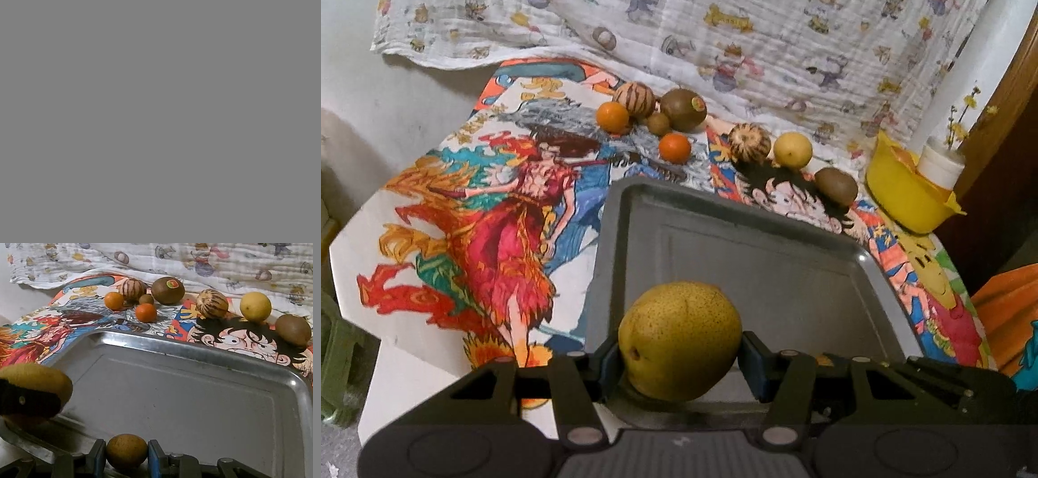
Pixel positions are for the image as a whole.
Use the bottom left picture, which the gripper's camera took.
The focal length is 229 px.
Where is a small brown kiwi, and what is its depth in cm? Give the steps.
Location: (126, 451)
Edge pixels: (127, 433), (127, 470)
Apparent size = 470 - 433 = 37 px
Actual size ≈ 2.3 cm
Distance = focal length · actual size / apparent size = 229 · 2.3 / 37 = 14.2 cm
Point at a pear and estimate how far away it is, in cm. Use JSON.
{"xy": [38, 379], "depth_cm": 16.8}
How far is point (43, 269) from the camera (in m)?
0.551
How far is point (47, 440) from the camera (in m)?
0.193
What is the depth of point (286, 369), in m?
0.220
